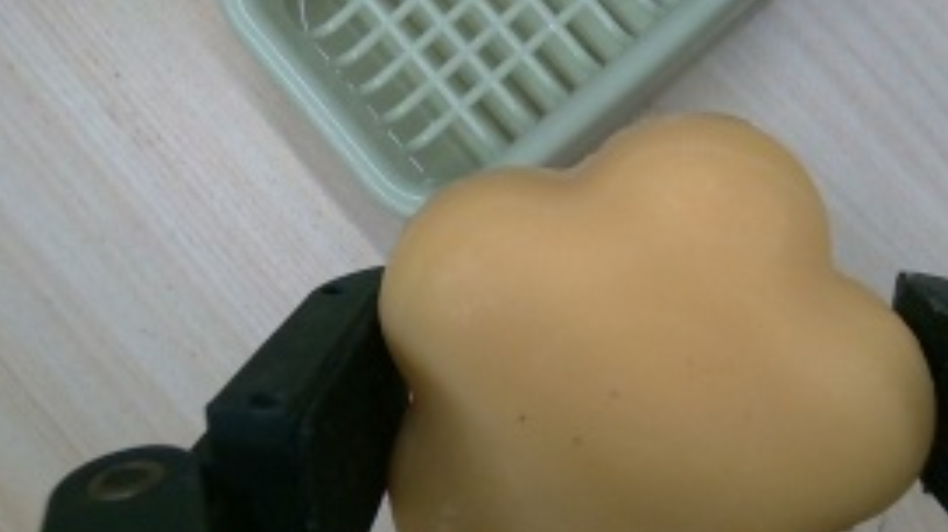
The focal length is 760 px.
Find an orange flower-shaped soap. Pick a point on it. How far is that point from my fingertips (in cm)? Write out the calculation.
Where the fingertips would meet: pixel (639, 316), depth: about 11.2 cm
Orange flower-shaped soap: pixel (669, 418), depth: about 7.5 cm
Forward = object depth - fingertip depth = 7.5 - 11.2 = -3.7 cm
Right of the fingertips: about 0.0 cm
Down from the fingertips: about 0.8 cm
Total distance = sqrt(forward^2 + right^2 + down^2) = sqrt((-3.7)^2 + 0.0^2 + 0.8^2) = 3.8 cm
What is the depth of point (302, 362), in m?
0.075
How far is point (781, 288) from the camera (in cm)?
7.7
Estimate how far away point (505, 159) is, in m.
0.164
